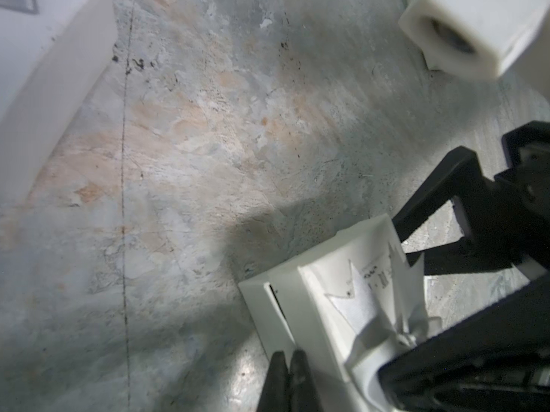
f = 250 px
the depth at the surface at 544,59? about 0.069 m
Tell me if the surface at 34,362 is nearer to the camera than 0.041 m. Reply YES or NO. NO
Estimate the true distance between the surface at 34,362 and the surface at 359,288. about 0.117 m
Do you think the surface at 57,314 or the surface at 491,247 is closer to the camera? the surface at 57,314
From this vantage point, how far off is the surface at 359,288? about 0.094 m
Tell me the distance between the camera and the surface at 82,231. about 0.102 m
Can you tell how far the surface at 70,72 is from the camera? about 0.093 m
